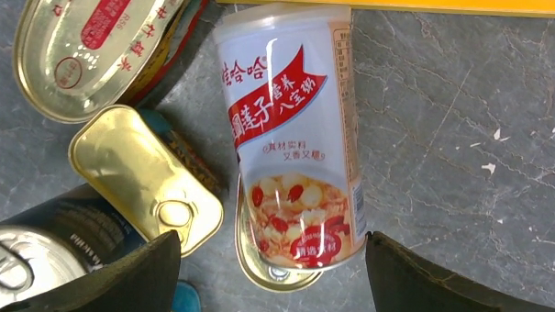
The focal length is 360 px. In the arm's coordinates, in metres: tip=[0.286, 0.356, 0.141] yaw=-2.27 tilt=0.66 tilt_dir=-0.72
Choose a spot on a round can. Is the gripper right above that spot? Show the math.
Round can: pixel (285, 54)
Spot straight below the gripper: (271, 224)
Gap right in the picture ≈ 0.006 m
Gap up in the picture ≈ 0.075 m
Picture right, in the arm's axes = (cos(yaw), sin(yaw)) = (cos(-2.27), sin(-2.27)) = (-0.644, -0.765)
Picture up, in the arm's axes = (-sin(yaw), cos(yaw)) = (0.765, -0.644)
Move = gap right × picture right + gap up × picture up = 0.006 × (-0.644, -0.765) + 0.075 × (0.765, -0.644) = (0.054, -0.053) m
Goal = tip + move = (0.286, 0.356) + (0.054, -0.053) = (0.340, 0.303) m
Distance to move = √(0.054² + (-0.053)²) = 0.076 m
Lined up (within 0.02 m)? 0.076 ≥ 0.02, so no
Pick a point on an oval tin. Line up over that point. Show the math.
Oval tin: pixel (116, 151)
Spot straight below the gripper: (271, 224)
Gap right in the picture ≈ -0.095 m
Gap up in the picture ≈ 0.030 m
Picture right, in the arm's axes = (cos(yaw), sin(yaw)) = (cos(-2.27), sin(-2.27)) = (-0.644, -0.765)
Picture up, in the arm's axes = (-sin(yaw), cos(yaw)) = (0.765, -0.644)
Move = gap right × picture right + gap up × picture up = -0.095 × (-0.644, -0.765) + 0.030 × (0.765, -0.644) = (0.084, 0.053) m
Goal = tip + move = (0.286, 0.356) + (0.084, 0.053) = (0.370, 0.409) m
Distance to move = √(0.084² + 0.053²) = 0.099 m
Lined up before the move (within 0.02 m)? 0.099 ≥ 0.02, so no
